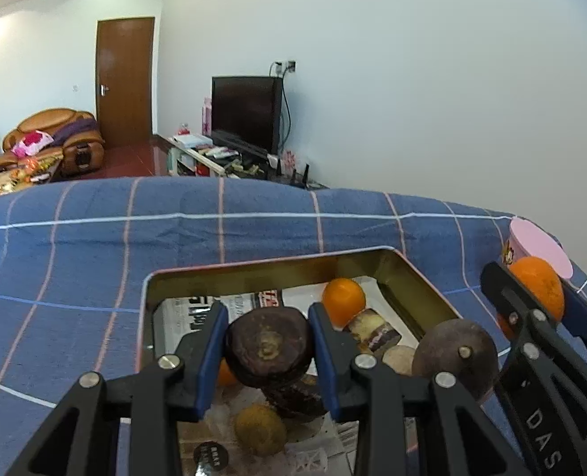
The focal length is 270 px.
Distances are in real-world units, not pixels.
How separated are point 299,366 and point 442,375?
0.05 m

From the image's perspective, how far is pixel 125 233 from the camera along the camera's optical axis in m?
0.21

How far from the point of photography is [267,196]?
0.840 ft

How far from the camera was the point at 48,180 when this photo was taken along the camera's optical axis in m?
1.14

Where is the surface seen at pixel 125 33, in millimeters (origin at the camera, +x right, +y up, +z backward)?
(-2307, 2996, -2503)

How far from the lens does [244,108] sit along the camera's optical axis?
1530mm

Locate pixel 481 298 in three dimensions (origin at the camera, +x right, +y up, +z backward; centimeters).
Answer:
(21.8, -6.7, -25.3)

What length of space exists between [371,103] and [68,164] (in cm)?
294.8

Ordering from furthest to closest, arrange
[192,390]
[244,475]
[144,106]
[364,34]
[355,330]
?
[144,106], [364,34], [355,330], [244,475], [192,390]

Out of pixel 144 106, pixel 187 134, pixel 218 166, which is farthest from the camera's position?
pixel 144 106

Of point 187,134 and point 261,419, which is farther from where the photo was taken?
point 187,134

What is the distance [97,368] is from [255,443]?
4.65 inches

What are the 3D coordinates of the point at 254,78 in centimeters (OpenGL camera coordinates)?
(-20.7, 92.5, -137.5)

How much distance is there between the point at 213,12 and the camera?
68.16 inches

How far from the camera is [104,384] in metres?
0.06

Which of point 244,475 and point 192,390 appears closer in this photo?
point 192,390

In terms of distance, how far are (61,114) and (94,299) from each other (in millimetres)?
3831

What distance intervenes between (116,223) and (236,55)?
2014mm

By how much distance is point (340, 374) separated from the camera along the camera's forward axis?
0.07m

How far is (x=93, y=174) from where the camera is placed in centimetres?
234.7

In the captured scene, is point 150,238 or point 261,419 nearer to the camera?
point 261,419

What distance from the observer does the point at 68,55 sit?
210.1 centimetres

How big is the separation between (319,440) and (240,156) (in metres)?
1.62
